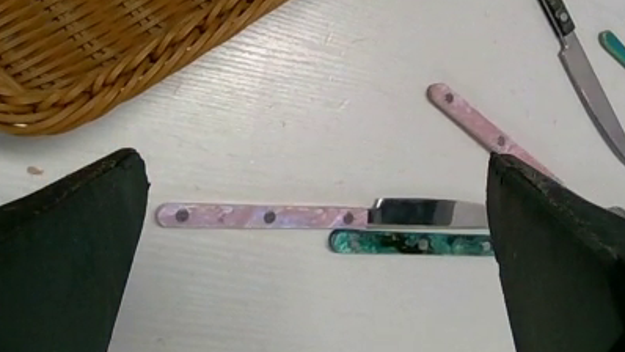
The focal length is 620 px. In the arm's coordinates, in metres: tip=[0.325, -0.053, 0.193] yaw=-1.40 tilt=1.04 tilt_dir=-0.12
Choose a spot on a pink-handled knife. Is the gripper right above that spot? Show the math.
Pink-handled knife: at (269, 216)
Going straight down, the gripper lands at: (170, 156)
Error right in the picture ~ 0.052 m
Error up in the picture ~ -0.031 m
Picture right, in the arm's axes = (cos(yaw), sin(yaw)) = (cos(-1.40), sin(-1.40)) = (0.170, -0.985)
Picture up, in the arm's axes = (-sin(yaw), cos(yaw)) = (0.985, 0.170)
Move = error right * picture right + error up * picture up = 0.052 * (0.170, -0.985) + (-0.031) * (0.985, 0.170) = (-0.022, -0.056) m
New position = tip + move = (0.325, -0.053) + (-0.022, -0.056) = (0.303, -0.109) m
Distance to move = sqrt((-0.022)**2 + (-0.056)**2) = 0.060 m
Lined up (within 0.02 m)? 0.060 >= 0.02, so no
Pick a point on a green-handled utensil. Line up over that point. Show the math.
Green-handled utensil: at (410, 244)
Going straight down, the gripper lands at: (170, 156)
Error right in the picture ~ 0.138 m
Error up in the picture ~ -0.051 m
Picture right, in the arm's axes = (cos(yaw), sin(yaw)) = (cos(-1.40), sin(-1.40)) = (0.170, -0.985)
Picture up, in the arm's axes = (-sin(yaw), cos(yaw)) = (0.985, 0.170)
Move = error right * picture right + error up * picture up = 0.138 * (0.170, -0.985) + (-0.051) * (0.985, 0.170) = (-0.027, -0.145) m
New position = tip + move = (0.325, -0.053) + (-0.027, -0.145) = (0.298, -0.198) m
Distance to move = sqrt((-0.027)**2 + (-0.145)**2) = 0.147 m
Already lined up (within 0.02 m)? 0.147 >= 0.02, so no
